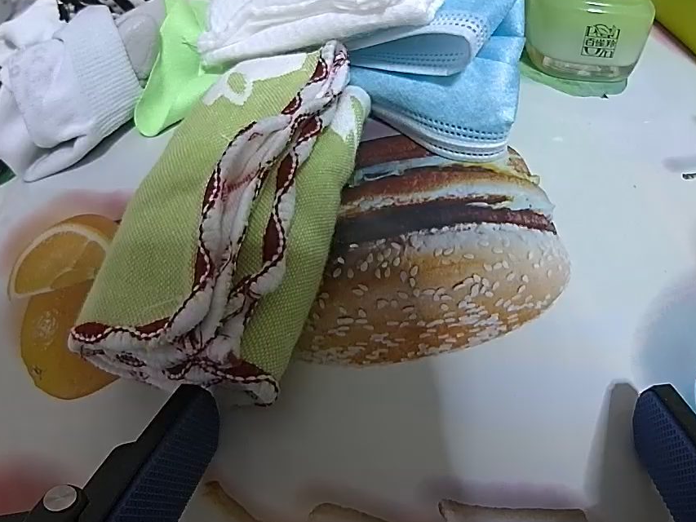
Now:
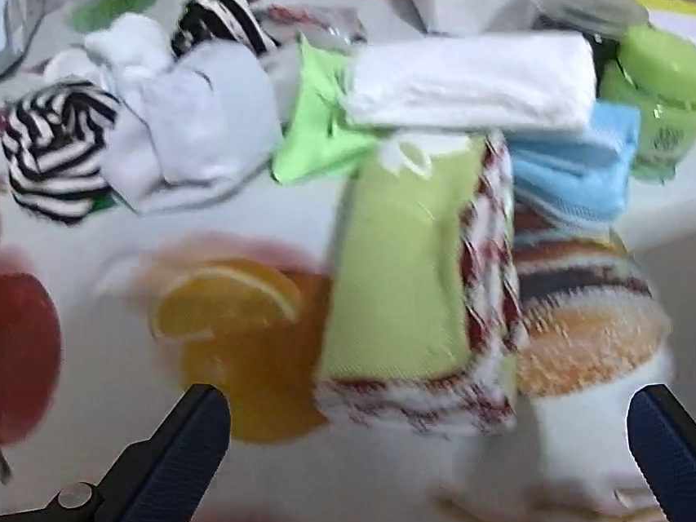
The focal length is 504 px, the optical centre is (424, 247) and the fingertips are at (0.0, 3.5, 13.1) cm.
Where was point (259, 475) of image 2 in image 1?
[52, 431]
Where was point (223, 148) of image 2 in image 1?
[76, 106]
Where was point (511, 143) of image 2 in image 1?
[354, 55]
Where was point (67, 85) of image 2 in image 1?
out of view
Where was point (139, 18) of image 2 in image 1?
[47, 1]
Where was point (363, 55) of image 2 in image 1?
out of view
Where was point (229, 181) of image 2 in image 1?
[86, 138]
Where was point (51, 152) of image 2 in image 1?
out of view
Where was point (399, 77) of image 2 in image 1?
[242, 4]
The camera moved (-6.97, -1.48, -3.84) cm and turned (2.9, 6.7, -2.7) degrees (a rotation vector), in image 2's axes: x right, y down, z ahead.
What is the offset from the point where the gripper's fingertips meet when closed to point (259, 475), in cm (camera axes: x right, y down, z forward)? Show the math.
Match in image 1: (52, 431)
Lens distortion: too large to triangulate
Estimated depth ≈ 12.9 cm
Right of the camera ≈ -4.7 cm
Down from the camera ≈ 6.6 cm
From the fingertips = (right, down, depth) − fingertips = (-4.7, 6.6, 12.9) − (0.0, 3.5, 13.1) = (-4.7, 3.1, -0.2) cm
Would the fingertips close on that exact spot? no
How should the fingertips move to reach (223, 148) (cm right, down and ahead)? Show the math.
Match in image 1: (76, 106)
Lens distortion: too large to triangulate
Estimated depth ≈ 17.6 cm
Right of the camera ≈ -7.5 cm
Down from the camera ≈ -3.7 cm
From the fingertips = (right, down, depth) − fingertips = (-7.5, -3.7, 17.6) − (0.0, 3.5, 13.1) = (-7.5, -7.2, 4.5) cm
Would the fingertips close on that exact spot? no
